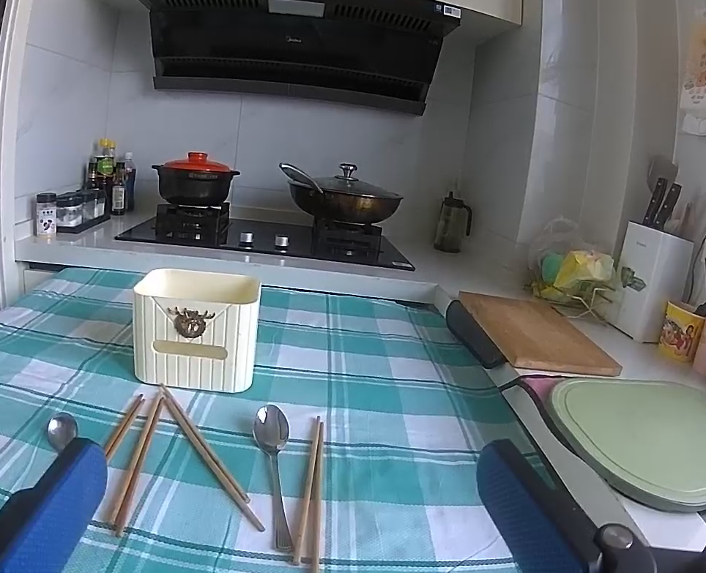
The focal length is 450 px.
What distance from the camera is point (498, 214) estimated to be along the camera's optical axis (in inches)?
48.60

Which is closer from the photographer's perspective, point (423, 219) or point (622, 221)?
point (622, 221)

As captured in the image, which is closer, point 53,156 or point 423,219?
point 53,156

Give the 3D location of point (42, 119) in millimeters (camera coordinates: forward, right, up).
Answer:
(921, -797, 460)

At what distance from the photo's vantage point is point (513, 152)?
116.2 centimetres

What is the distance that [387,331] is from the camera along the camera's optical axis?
0.866m

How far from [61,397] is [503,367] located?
24.55 inches

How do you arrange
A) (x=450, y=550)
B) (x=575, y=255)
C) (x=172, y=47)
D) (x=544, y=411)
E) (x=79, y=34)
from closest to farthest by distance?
(x=450, y=550) → (x=544, y=411) → (x=575, y=255) → (x=79, y=34) → (x=172, y=47)

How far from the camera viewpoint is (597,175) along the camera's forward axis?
40.80 inches

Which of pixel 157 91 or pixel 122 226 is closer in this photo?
pixel 122 226

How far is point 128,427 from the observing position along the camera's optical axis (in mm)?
445

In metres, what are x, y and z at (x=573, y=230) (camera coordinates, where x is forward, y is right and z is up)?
(1.059, 0.574, 0.148)

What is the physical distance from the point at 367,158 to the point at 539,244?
684 mm

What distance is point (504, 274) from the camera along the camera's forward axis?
3.842ft

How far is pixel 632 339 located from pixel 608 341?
104 mm

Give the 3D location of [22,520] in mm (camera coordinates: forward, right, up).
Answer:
(62, -64, -46)

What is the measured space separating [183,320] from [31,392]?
9.01 inches

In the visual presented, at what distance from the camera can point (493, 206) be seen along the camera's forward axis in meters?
1.271

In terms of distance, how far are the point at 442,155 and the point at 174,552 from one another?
4.852ft

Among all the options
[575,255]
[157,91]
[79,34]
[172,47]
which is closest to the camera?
[575,255]

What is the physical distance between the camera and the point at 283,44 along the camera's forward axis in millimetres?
1211

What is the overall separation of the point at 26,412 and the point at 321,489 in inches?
14.13

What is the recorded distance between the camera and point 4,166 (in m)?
0.783
